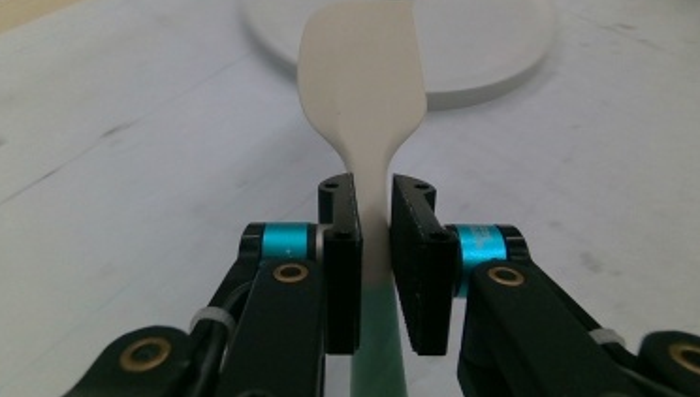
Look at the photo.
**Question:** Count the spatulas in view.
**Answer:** One spatula

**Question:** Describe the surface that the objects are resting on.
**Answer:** A whitish, faintly marked flat surface

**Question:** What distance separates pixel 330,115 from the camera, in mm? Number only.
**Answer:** 113

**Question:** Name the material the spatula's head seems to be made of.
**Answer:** Silicone or rubber

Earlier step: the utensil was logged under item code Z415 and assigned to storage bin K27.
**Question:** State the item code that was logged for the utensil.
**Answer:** The utensil's item code was Z415.

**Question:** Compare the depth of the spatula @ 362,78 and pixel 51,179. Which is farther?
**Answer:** pixel 51,179

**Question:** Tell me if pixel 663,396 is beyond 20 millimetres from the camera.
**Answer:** Yes.

